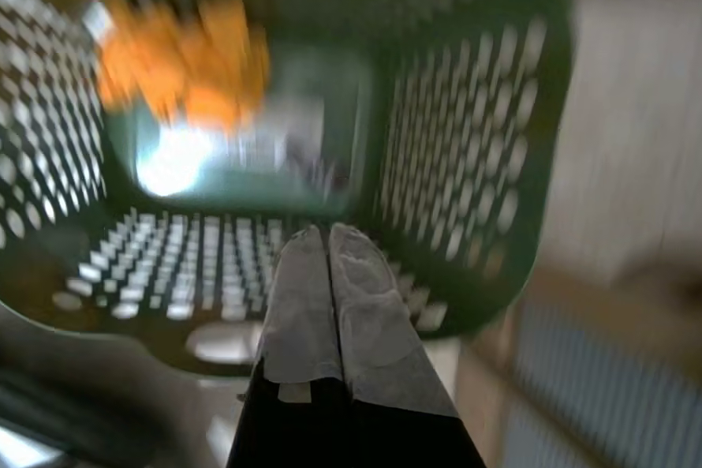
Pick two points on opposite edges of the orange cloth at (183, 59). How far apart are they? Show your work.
Physical size ≈ 17.4 cm
Opposite edges: (101, 53), (269, 66)
Size in the image = √((269 − 101)² + (66 − 53)²) = 169 px
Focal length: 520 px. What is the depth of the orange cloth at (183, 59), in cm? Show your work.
Depth = focal length × physical size / size in the image = 520 × 17.4 / 169 = 53.5 cm
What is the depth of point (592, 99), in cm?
67.1
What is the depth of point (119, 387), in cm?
67.3
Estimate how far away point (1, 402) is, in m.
0.412
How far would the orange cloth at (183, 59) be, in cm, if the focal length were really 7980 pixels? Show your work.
Depth = focal length × physical size / size in the image = 7980 × 17.4 / 169 = 821.6 cm
